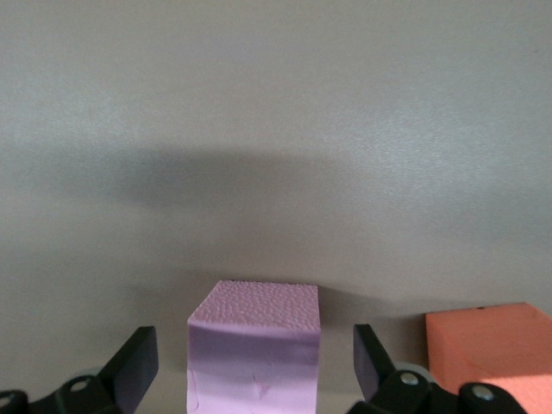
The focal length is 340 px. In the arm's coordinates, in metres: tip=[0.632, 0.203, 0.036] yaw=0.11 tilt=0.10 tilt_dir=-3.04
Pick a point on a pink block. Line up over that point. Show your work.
Pink block: at (254, 341)
Going straight down, the gripper lands at: (256, 329)
Error right in the picture ≈ 0.001 m
Error up in the picture ≈ 0.003 m
Picture right, in the arm's axes = (cos(yaw), sin(yaw)) = (cos(0.11), sin(0.11)) = (0.994, 0.110)
Picture up, in the arm's axes = (-sin(yaw), cos(yaw)) = (-0.110, 0.994)
Move = error right × picture right + error up × picture up = 0.001 × (0.994, 0.110) + 0.003 × (-0.110, 0.994) = (0.001, 0.003) m
Goal = tip + move = (0.632, 0.203) + (0.001, 0.003) = (0.633, 0.206) m
Length of the move = √(0.001² + 0.003²) = 0.003 m
Lined up already (within 0.02 m)? 0.003 < 0.02, so yes
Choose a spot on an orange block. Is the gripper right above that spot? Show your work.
Orange block: at (486, 350)
Going straight down, the gripper lands at: (256, 329)
Error right in the picture ≈ 0.112 m
Error up in the picture ≈ -0.009 m
Picture right, in the arm's axes = (cos(yaw), sin(yaw)) = (cos(0.11), sin(0.11)) = (0.994, 0.110)
Picture up, in the arm's axes = (-sin(yaw), cos(yaw)) = (-0.110, 0.994)
Move = error right × picture right + error up × picture up = 0.112 × (0.994, 0.110) + (-0.009) × (-0.110, 0.994) = (0.112, 0.003) m
Goal = tip + move = (0.632, 0.203) + (0.112, 0.003) = (0.744, 0.206) m
Length of the move = √(0.112² + 0.003²) = 0.112 m
Lined up (within 0.02 m)? 0.112 ≥ 0.02, so no
